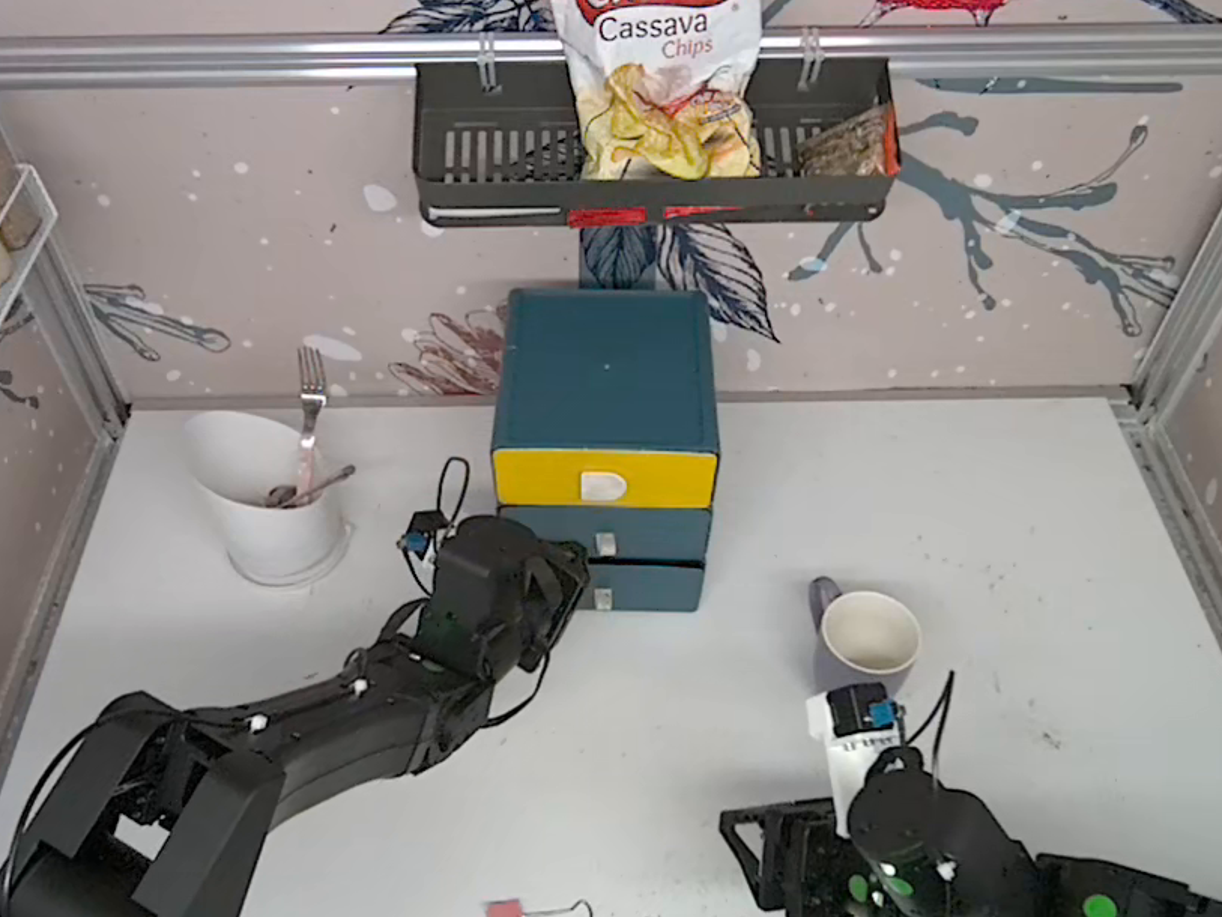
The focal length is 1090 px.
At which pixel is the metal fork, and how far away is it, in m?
(313, 370), 1.043 m
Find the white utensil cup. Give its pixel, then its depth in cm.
(298, 534), 100.1 cm
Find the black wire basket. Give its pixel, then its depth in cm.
(839, 163), 90.8 cm
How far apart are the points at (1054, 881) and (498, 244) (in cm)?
80.2
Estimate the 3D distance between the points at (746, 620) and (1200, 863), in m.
0.423
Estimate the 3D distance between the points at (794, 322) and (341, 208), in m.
0.504
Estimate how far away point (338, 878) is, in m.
0.919
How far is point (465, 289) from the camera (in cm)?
118.4
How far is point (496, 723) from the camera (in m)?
0.768
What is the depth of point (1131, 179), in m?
1.093
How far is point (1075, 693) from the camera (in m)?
0.993
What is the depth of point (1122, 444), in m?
1.194
